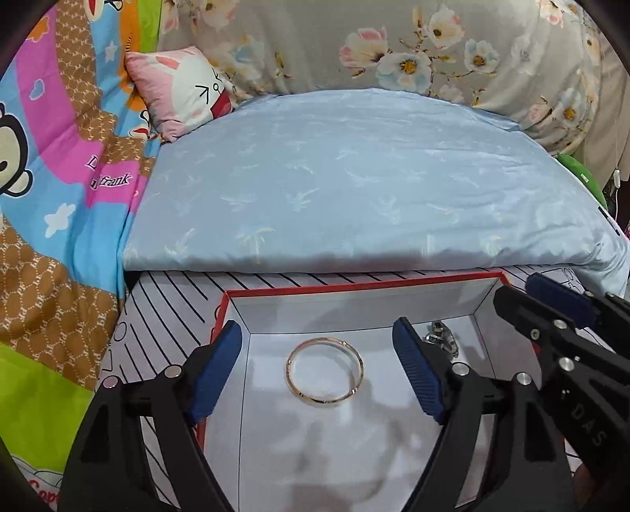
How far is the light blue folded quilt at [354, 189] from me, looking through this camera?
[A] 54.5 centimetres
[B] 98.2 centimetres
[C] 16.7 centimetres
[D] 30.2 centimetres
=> D
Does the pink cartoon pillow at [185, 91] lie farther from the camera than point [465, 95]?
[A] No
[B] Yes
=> A
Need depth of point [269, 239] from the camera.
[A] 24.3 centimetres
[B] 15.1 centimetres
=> A
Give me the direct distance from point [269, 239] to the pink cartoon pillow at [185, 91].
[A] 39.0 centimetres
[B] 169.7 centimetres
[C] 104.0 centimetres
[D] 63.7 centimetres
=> D
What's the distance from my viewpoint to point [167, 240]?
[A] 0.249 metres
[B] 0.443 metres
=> A
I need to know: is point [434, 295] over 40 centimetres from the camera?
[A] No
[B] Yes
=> A
